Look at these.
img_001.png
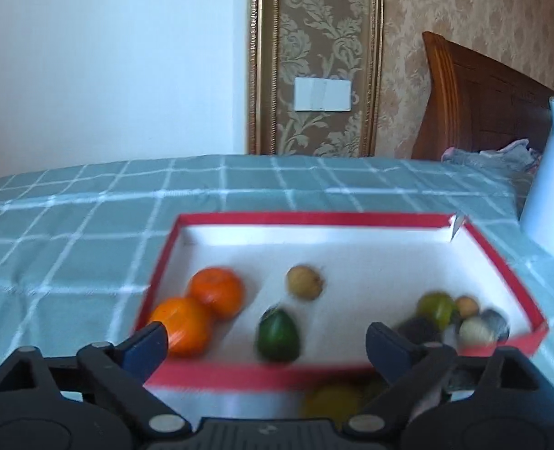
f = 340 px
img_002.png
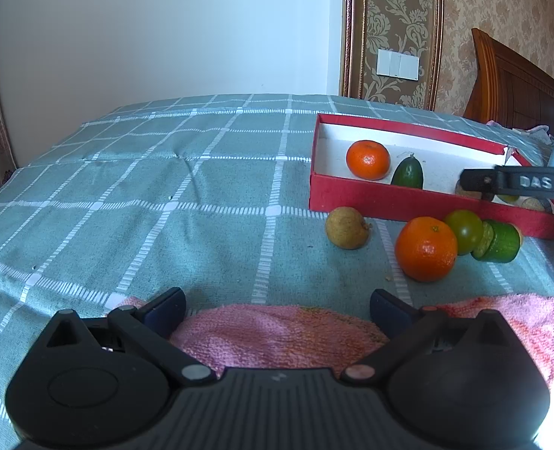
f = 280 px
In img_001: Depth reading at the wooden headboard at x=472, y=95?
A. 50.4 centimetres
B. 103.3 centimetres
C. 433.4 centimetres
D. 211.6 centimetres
B. 103.3 centimetres
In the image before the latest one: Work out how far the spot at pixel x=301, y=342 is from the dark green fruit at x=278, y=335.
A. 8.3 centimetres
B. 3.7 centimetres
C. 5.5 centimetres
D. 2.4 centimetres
B. 3.7 centimetres
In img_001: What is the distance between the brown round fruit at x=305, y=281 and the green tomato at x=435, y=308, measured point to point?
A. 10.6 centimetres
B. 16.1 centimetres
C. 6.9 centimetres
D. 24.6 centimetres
A. 10.6 centimetres
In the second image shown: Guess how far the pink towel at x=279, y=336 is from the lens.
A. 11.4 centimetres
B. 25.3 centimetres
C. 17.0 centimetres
A. 11.4 centimetres
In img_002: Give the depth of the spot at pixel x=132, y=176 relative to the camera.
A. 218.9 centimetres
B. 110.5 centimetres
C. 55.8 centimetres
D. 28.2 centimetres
D. 28.2 centimetres
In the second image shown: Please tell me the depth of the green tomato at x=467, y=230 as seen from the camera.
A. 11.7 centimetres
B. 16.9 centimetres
B. 16.9 centimetres
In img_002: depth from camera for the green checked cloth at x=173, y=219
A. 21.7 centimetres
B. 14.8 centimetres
A. 21.7 centimetres
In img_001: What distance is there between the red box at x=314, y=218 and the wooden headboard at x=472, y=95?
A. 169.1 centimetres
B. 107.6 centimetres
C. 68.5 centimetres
B. 107.6 centimetres
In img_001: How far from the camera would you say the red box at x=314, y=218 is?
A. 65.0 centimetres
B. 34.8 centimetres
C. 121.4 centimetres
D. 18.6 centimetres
B. 34.8 centimetres
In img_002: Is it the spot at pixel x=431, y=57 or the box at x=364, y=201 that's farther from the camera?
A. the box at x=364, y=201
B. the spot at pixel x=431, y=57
B. the spot at pixel x=431, y=57
